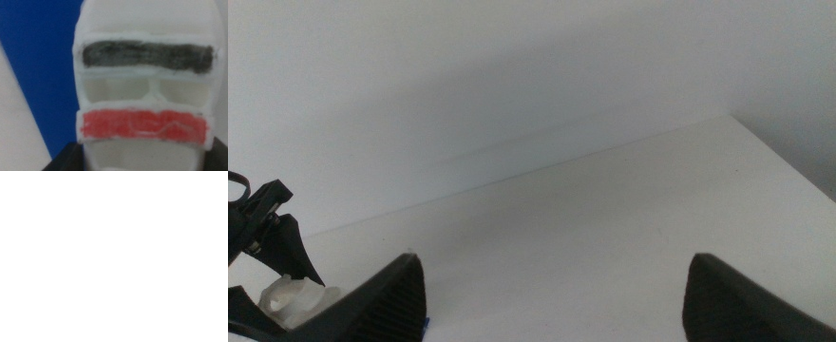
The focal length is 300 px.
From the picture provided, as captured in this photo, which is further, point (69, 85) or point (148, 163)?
point (69, 85)

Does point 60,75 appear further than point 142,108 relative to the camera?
Yes

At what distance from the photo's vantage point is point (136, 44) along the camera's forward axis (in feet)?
0.342

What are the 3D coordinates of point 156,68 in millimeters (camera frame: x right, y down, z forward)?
(15, -6, 105)

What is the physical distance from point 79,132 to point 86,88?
0.017 metres

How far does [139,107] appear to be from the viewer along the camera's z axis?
0.104m

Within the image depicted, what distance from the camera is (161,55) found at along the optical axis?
0.342ft

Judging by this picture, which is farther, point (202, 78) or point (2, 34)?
point (2, 34)

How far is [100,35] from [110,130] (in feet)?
0.109

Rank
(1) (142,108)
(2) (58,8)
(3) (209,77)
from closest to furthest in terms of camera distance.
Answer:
(1) (142,108), (2) (58,8), (3) (209,77)

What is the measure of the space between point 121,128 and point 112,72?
20 mm

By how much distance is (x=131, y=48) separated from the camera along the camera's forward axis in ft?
0.343

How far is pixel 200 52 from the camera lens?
0.104 metres

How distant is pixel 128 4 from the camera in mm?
105

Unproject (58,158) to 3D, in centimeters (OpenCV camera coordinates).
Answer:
(-1.9, 2.5, 10.2)

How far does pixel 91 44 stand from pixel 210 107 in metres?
0.125

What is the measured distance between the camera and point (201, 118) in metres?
0.195

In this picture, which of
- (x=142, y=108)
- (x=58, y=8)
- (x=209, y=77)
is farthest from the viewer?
(x=209, y=77)

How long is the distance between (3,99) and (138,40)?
102 millimetres

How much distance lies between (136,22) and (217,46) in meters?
0.094

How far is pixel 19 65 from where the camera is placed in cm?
16.1

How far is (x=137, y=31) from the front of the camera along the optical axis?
0.342 ft

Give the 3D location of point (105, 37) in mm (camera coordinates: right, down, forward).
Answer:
(-3, -17, 104)
